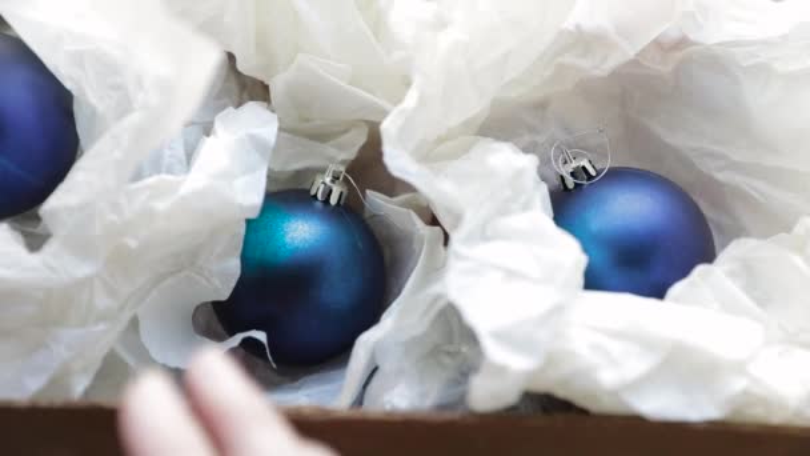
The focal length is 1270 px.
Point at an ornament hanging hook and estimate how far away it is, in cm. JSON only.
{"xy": [577, 162], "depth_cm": 44.7}
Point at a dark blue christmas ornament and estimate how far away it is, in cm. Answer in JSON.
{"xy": [305, 276], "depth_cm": 42.9}
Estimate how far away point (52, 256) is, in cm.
39.9
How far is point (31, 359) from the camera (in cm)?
40.6
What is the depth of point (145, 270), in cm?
42.0
